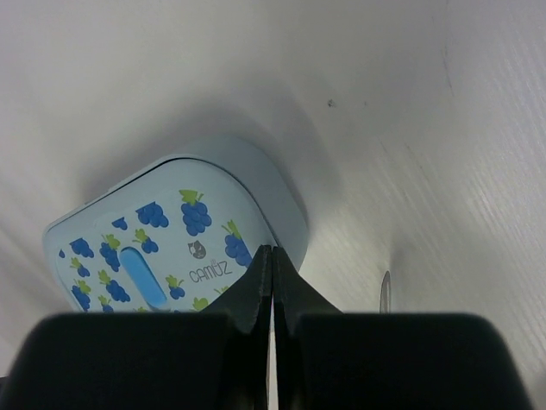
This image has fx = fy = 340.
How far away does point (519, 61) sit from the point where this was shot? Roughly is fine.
0.13 meters.

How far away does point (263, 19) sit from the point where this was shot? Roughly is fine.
0.16 meters.

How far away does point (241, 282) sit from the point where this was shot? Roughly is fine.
0.10 meters.

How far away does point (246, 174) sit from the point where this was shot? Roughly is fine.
0.16 meters.

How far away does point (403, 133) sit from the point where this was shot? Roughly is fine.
0.16 meters.

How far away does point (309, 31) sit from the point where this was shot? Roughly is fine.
0.16 meters.

